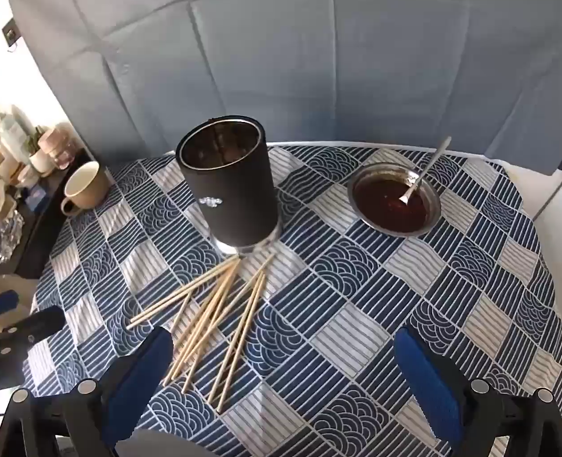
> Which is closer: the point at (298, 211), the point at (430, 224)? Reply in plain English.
Of the point at (298, 211) and the point at (430, 224), the lower depth value goes to the point at (430, 224).
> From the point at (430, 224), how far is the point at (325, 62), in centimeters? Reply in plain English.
distance from the point at (430, 224) to the point at (325, 62) is roughly 29.3 cm
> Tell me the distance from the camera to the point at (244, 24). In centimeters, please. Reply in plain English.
The camera's distance to the point at (244, 24) comes out to 32.6 cm.
